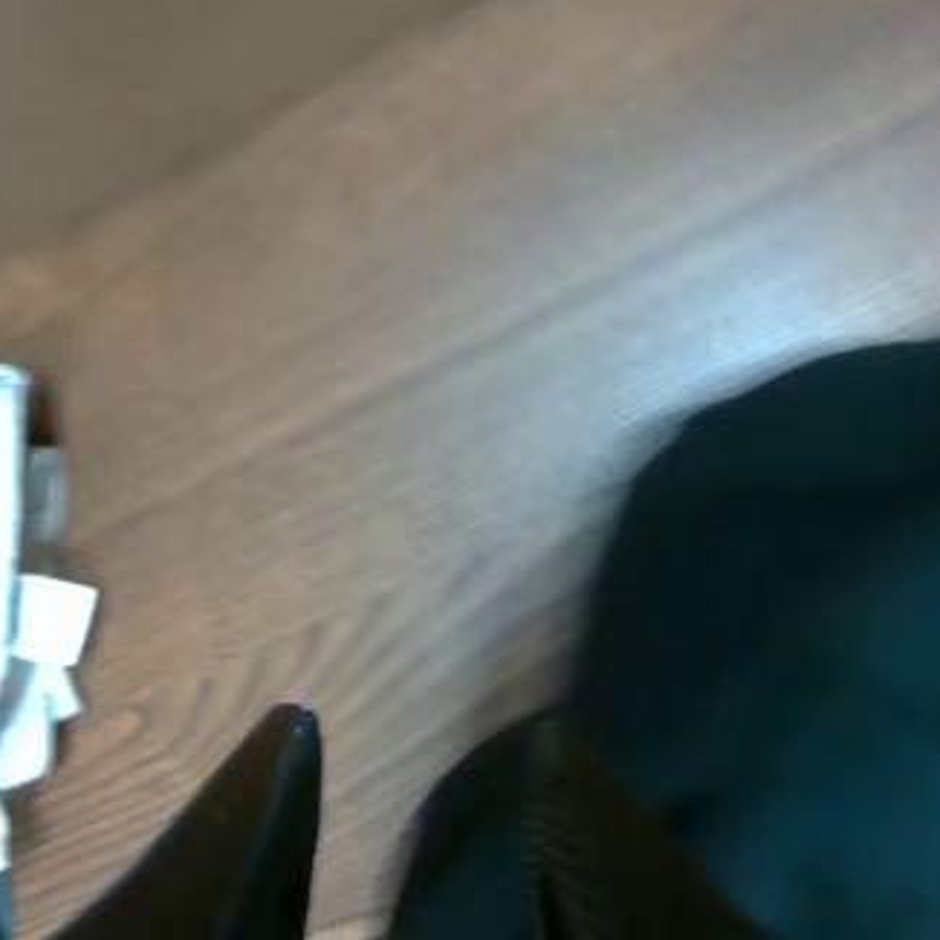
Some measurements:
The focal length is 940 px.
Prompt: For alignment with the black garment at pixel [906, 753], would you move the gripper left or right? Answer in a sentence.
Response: Aligning the TCP with the black garment at pixel [906, 753] requires a shift to the right.

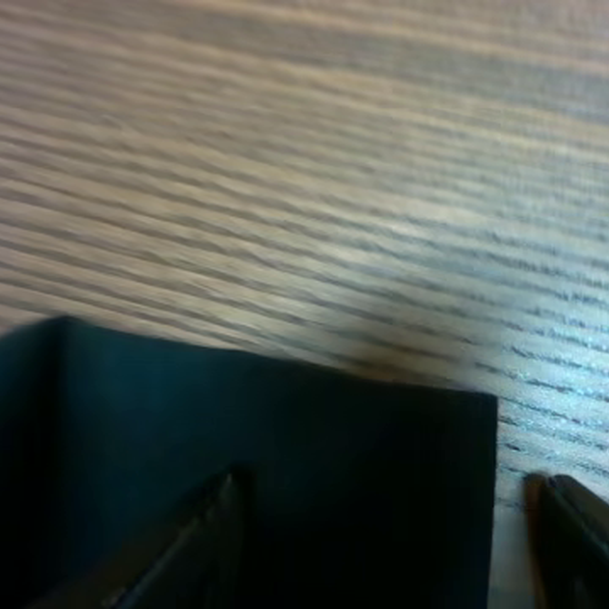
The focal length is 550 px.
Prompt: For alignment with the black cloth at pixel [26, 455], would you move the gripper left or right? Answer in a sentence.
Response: Aligning the TCP with the black cloth at pixel [26, 455] requires a shift to the left.

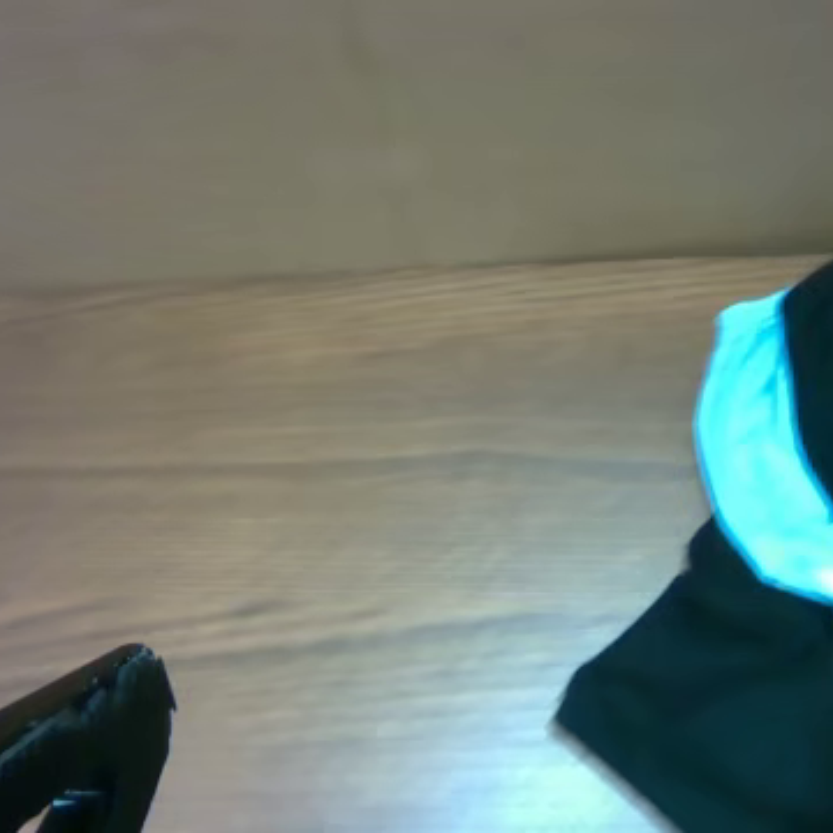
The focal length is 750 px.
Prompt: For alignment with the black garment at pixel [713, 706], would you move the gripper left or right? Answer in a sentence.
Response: Aligning the TCP with the black garment at pixel [713, 706] requires a shift to the right.

